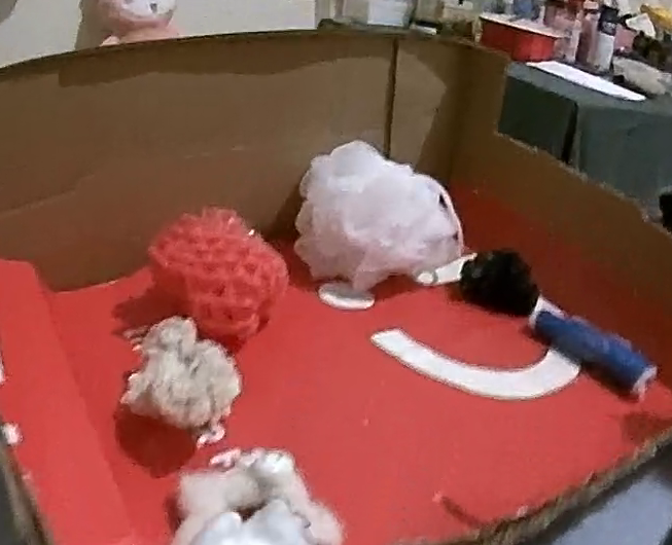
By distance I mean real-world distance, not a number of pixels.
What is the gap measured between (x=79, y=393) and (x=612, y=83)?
123.3 centimetres

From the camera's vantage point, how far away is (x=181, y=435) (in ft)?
0.82

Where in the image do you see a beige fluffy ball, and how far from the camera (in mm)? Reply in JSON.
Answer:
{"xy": [178, 380], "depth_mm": 228}

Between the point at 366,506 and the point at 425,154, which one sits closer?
the point at 366,506

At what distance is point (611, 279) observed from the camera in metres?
0.38

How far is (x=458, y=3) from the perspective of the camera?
4.218 feet

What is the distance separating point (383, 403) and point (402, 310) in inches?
3.45

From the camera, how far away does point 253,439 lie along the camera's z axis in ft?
0.83

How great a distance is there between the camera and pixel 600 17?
136.0 centimetres

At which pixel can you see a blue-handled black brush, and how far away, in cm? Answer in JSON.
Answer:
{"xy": [560, 319], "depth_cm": 34.8}

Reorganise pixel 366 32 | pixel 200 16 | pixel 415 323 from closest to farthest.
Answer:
pixel 415 323 < pixel 366 32 < pixel 200 16

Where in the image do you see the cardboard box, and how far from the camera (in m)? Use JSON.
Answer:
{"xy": [147, 149], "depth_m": 0.339}

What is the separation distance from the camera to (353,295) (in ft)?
1.20

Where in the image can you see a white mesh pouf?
(370, 216)

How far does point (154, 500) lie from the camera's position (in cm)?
21.7

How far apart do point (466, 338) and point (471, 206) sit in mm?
157

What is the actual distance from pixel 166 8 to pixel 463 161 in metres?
0.82

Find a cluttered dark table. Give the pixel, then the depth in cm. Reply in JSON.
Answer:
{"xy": [610, 99], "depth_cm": 100.9}

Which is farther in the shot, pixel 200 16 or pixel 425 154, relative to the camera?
pixel 200 16

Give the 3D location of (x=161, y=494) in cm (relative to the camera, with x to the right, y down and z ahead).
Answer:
(-6.6, 8.3, 22.1)

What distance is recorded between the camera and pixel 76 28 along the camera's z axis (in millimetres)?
1065

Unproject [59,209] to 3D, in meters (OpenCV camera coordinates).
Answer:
(-0.147, -0.041, 0.322)

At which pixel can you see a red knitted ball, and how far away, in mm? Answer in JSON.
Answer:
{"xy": [214, 275], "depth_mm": 288}
